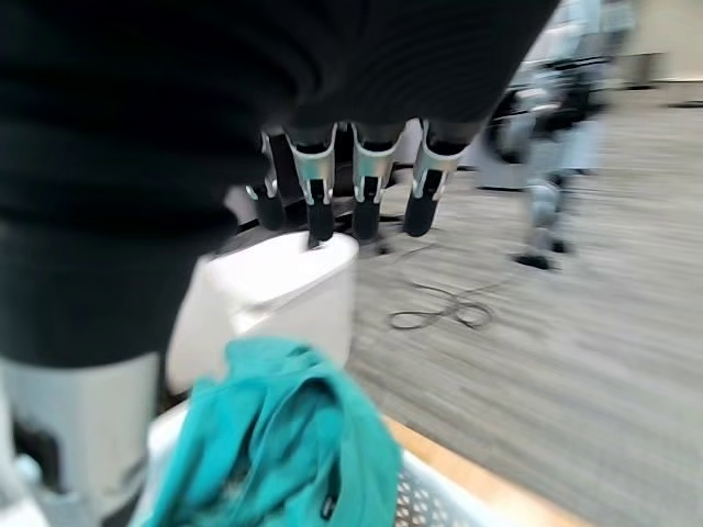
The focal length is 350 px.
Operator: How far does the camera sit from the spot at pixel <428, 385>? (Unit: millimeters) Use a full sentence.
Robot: Looking through the camera, the spot at pixel <428, 385> is about 1063 mm away.
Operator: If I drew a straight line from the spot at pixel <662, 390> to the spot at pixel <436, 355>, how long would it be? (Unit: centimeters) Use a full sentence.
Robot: The straight-line distance between the spot at pixel <662, 390> and the spot at pixel <436, 355> is 58.6 cm.
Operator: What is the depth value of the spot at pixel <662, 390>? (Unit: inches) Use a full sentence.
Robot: In this image, the depth of the spot at pixel <662, 390> is roughly 36.0 in.
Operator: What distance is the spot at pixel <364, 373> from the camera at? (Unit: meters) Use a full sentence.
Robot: In camera coordinates, the spot at pixel <364, 373> has a depth of 1.149 m.
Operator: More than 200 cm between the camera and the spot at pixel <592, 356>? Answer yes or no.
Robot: no
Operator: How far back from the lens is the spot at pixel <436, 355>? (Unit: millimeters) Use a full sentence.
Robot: From the lens, the spot at pixel <436, 355> is about 1158 mm away.
